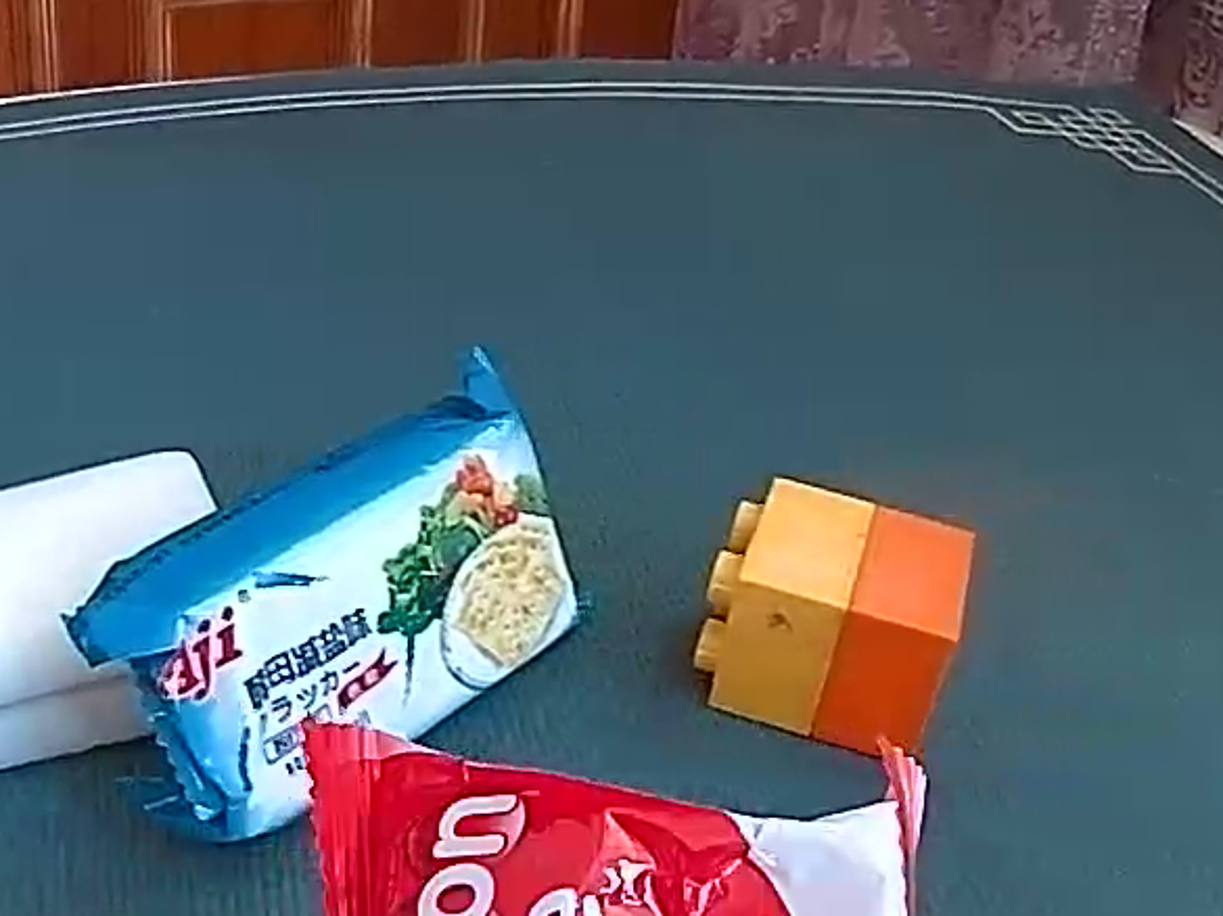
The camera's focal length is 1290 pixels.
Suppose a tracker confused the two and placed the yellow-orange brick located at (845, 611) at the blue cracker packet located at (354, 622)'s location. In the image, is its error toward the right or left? left
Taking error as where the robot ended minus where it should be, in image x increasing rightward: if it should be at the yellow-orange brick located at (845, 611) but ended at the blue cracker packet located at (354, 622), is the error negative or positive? negative
